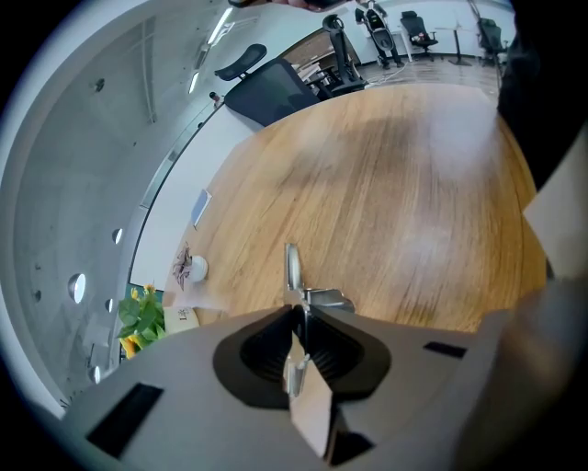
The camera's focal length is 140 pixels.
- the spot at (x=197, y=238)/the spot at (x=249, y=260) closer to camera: the spot at (x=249, y=260)
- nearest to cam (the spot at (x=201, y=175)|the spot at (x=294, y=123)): the spot at (x=294, y=123)
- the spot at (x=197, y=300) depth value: 28.4 centimetres
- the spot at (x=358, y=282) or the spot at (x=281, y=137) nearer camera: the spot at (x=358, y=282)
